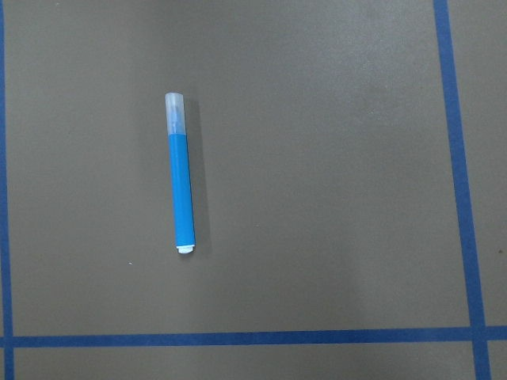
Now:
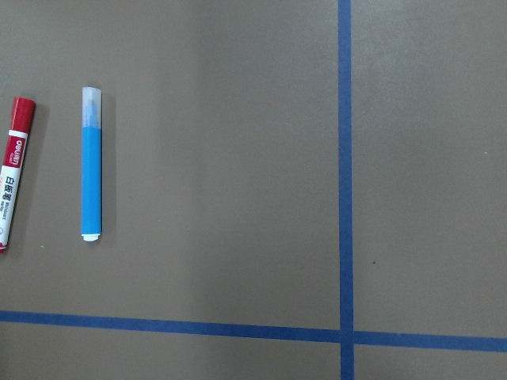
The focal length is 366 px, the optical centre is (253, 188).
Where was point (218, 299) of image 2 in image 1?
[330, 304]
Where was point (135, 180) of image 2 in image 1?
[227, 185]
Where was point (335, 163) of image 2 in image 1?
[446, 150]
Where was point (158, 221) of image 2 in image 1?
[256, 226]
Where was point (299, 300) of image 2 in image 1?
[421, 298]
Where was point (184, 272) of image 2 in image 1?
[290, 278]
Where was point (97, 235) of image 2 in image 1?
[191, 246]
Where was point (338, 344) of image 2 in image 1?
[470, 342]
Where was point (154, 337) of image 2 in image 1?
[263, 350]
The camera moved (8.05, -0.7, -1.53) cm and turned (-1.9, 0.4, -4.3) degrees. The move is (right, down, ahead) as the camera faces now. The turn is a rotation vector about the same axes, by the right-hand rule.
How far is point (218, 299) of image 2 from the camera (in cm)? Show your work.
Same point in image 1: (330, 304)
Lens distortion: small
Without the rotation = (330, 304) rotated by (1.9, -0.4, 4.3) degrees = (318, 296)
Disparity in x = 318 − 218 = 100 px
Pixels from centre = 318 − 253 = 65 px
Depth = (focal length × move right − pixels from centre × move ahead) ÷ disparity = (366 × 8.05 − 65 × (-1.53)) ÷ 100 = (2946.3 − (-99.45)) ÷ 100 = 3045.75 ÷ 100 = 30.5 cm
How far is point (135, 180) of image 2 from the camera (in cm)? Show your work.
Same point in image 1: (227, 185)
Lens distortion: small
Without the rotation = (227, 185) rotated by (1.9, -0.4, 4.3) degrees = (225, 171)
Disparity in x = 225 − 135 = 90 px
Pixels from centre = 225 − 253 = -28 px
Depth = (focal length × move right − pixels from centre × move ahead) ÷ disparity = (366 × 8.05 − (-28) × (-1.53)) ÷ 90 = (2946.3 − 42.84) ÷ 90 = 2903.46 ÷ 90 = 32.3 cm
